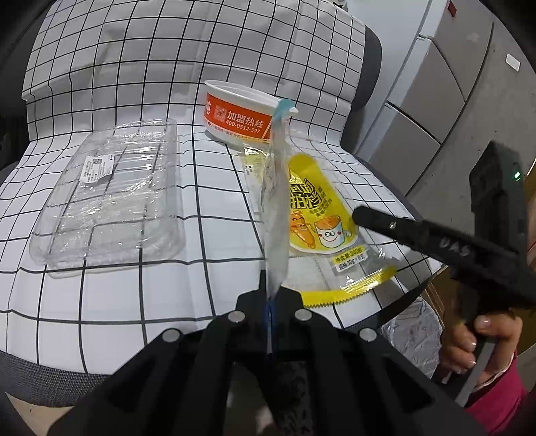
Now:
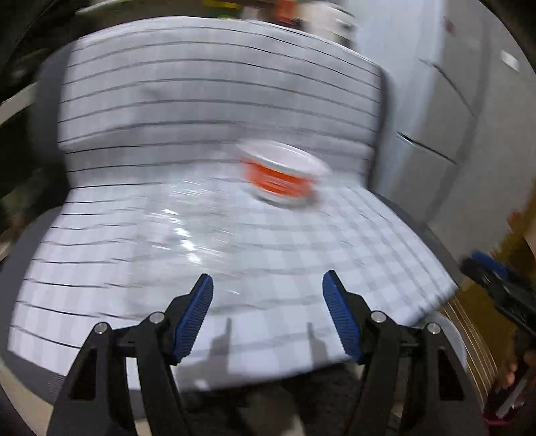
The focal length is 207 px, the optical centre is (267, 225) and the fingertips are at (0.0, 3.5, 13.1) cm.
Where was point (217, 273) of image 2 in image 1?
[147, 217]
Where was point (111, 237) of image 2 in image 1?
[46, 185]
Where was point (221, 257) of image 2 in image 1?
[157, 199]
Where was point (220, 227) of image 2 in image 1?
[166, 167]
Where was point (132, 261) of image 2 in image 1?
[51, 206]
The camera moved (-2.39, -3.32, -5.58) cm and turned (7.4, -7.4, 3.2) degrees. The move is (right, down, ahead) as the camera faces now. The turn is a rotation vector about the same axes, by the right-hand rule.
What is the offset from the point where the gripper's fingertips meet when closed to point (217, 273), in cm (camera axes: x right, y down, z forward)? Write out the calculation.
Match in image 1: (147, 217)
Lens distortion: too large to triangulate
Depth by eye: about 21.5 cm
Right of the camera: about -5.4 cm
Down from the camera: about 5.1 cm
Offset = (right, down, depth) - fingertips = (-5.4, 5.1, 21.5) - (0.0, 3.5, 13.1) = (-5.4, 1.6, 8.4) cm
Is that point where the fingertips would close? no
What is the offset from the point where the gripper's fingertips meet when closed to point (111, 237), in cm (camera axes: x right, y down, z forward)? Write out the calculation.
Match in image 1: (46, 185)
Lens distortion: too large to triangulate
Depth by eye: about 23.6 cm
Right of the camera: about -22.5 cm
Down from the camera: about 1.7 cm
Offset = (right, down, depth) - fingertips = (-22.5, 1.7, 23.6) - (0.0, 3.5, 13.1) = (-22.5, -1.8, 10.5) cm
Is that point where the fingertips would close? no
